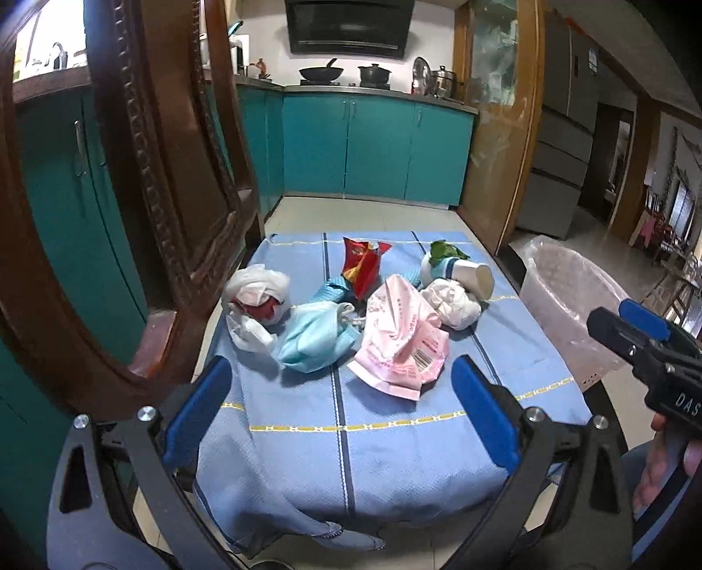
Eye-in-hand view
Question: camera to the blue tablecloth at (395, 421) distance pls
No need to be exact.
Answer: 230 mm

Question: Depth to the crumpled light-blue bag at (313, 337), please. No need to be exact.
Answer: 253 mm

Question: Estimate depth: the white plastic bag at (254, 302). No need to be exact.
Answer: 271 mm

Question: Tell me the depth offset from the pink printed bag at (401, 346) to the white wad at (452, 302). No need to be exact.
Answer: 51 mm

